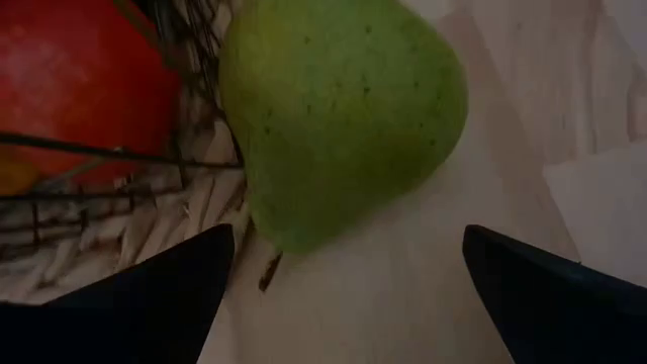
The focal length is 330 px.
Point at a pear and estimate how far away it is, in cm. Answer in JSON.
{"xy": [339, 111], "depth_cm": 9.3}
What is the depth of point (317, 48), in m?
0.091
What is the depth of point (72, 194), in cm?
16.1
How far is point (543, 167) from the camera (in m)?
0.124
